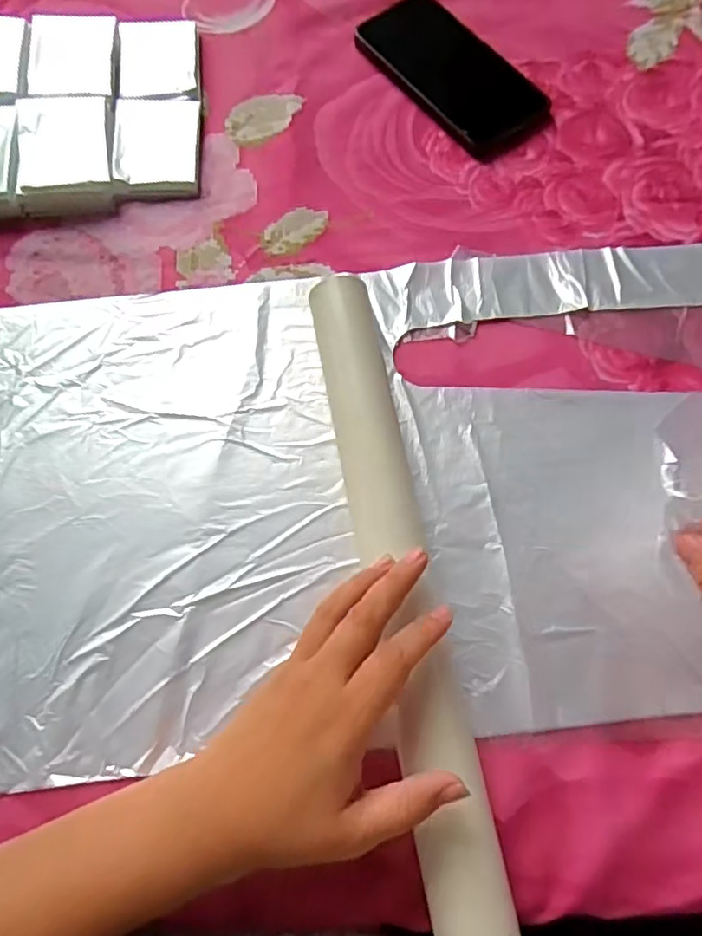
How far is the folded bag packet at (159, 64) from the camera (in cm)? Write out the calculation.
Edge pixels: (118, 59), (199, 59)
Actual size ≈ 6.4 cm
Size in pixels = 199 - 118 = 81 px
Focal length ≈ 580 px
Depth = focal length · actual size / size in pixels = 580 · 6.4 / 81 = 45.8 cm
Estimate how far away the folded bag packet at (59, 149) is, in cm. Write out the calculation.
Edge pixels: (65, 97), (65, 215)
Actual size ≈ 8.7 cm
Size in pixels = 215 - 97 = 118 px
Depth = focal length · actual size / size in pixels = 580 · 8.7 / 118 = 42.8 cm
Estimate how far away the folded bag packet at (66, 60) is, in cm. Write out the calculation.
Edge pixels: (28, 55), (112, 55)
Actual size ≈ 6.6 cm
Size in pixels = 112 - 28 = 84 px
Depth = focal length · actual size / size in pixels = 580 · 6.6 / 84 = 45.6 cm
